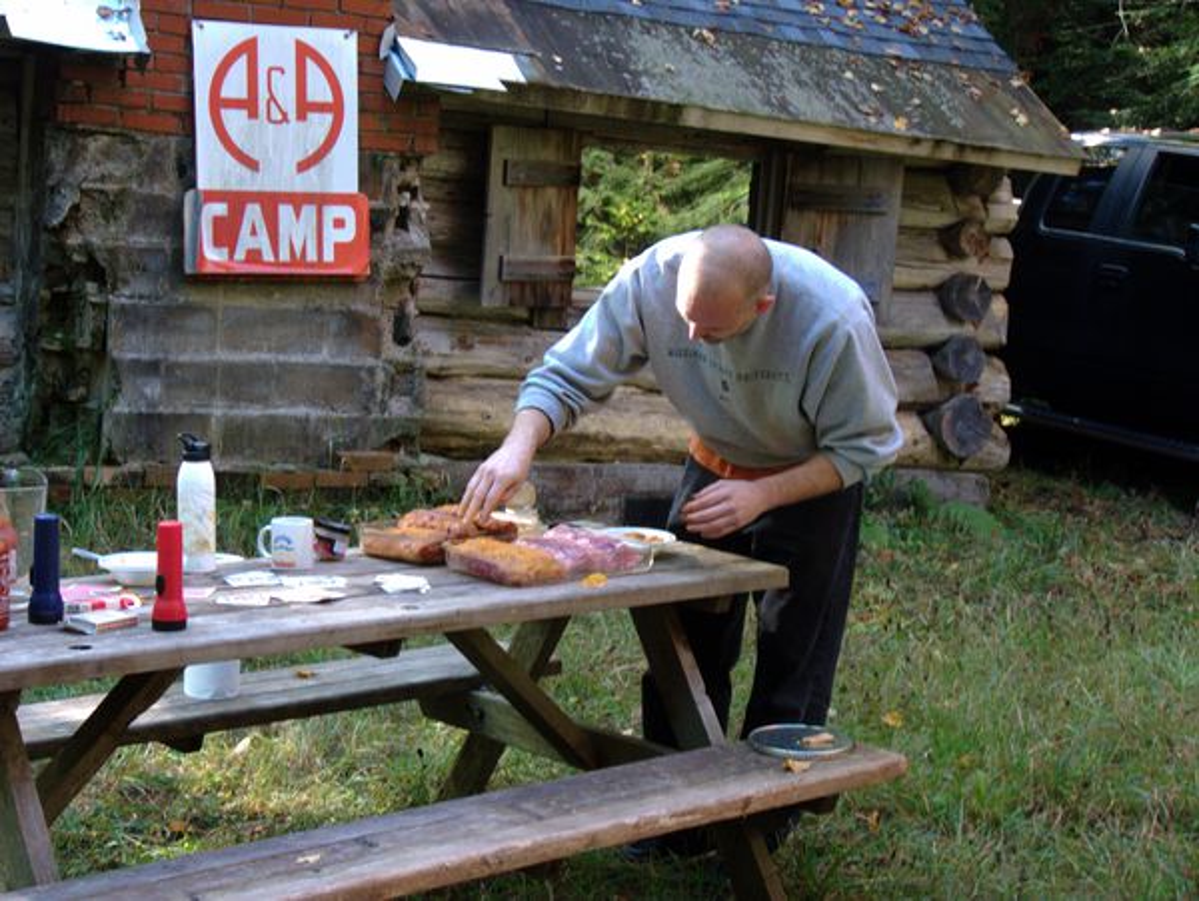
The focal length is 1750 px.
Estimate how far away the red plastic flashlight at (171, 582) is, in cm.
346.1
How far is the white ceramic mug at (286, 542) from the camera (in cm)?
407.0
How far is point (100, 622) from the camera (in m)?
3.471
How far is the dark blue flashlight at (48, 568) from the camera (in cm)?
348.4
